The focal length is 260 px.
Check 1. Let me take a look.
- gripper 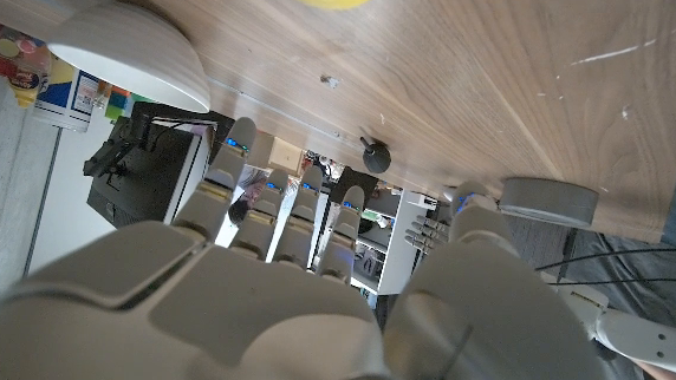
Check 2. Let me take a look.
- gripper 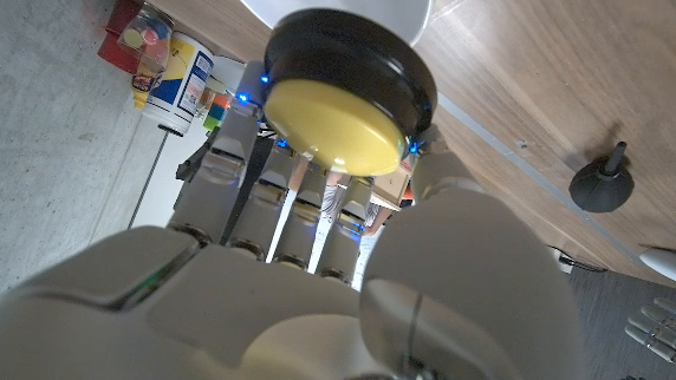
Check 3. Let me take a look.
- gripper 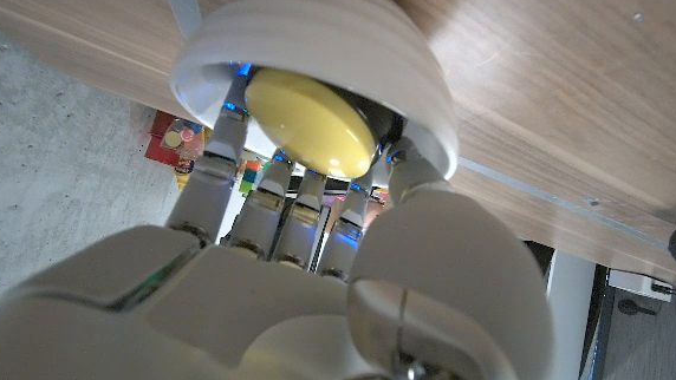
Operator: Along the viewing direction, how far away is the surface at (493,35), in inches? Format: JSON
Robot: {"result_in": 5.0}
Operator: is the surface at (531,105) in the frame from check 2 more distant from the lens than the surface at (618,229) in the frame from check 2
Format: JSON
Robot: {"result": false}
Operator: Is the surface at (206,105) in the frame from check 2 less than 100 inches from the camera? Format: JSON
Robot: {"result": true}
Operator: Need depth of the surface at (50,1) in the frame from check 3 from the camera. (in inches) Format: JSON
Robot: {"result_in": 7.9}
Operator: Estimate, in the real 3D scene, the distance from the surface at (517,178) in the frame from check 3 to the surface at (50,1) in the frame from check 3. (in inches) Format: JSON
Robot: {"result_in": 17.2}
